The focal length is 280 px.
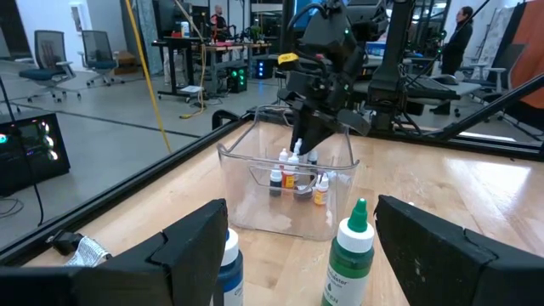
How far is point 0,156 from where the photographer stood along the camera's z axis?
1.811 meters

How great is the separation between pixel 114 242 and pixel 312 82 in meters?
0.330

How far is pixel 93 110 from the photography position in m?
3.317

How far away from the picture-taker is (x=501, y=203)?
44.8 centimetres

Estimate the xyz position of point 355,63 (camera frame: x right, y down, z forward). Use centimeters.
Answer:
(12.7, -14.5, 42.9)

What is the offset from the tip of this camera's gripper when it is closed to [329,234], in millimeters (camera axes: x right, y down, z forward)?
(59, 79, 234)

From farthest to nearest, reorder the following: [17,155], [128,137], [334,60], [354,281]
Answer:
[128,137] > [17,155] > [334,60] > [354,281]

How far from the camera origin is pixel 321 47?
386mm

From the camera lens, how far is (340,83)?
41.6cm

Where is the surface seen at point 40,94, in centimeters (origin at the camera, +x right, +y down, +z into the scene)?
(-310.5, -81.3, 361.0)

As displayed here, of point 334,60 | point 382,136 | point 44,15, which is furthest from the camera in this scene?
point 44,15

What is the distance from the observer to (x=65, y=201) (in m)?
1.727

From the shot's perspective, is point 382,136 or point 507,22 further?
point 507,22

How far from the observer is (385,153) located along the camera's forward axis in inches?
24.67

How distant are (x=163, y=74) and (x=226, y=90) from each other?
1141 millimetres

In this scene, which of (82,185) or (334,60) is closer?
(334,60)

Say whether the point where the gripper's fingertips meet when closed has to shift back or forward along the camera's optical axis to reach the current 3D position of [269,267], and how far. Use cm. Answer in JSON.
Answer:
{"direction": "forward", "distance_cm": 19.6}

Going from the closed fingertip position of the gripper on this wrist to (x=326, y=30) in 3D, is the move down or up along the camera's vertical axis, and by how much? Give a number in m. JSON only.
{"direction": "up", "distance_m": 0.197}

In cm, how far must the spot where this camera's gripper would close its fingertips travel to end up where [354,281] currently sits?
14.4

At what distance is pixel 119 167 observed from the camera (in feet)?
7.009

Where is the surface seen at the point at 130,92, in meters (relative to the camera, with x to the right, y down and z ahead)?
(-2.175, -0.965, 4.136)

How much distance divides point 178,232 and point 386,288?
0.929 ft

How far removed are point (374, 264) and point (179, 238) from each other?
30.2 centimetres

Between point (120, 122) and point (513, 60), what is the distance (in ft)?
15.129

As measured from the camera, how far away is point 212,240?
0.280 ft

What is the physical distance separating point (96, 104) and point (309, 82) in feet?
13.061

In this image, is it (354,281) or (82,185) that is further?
(82,185)
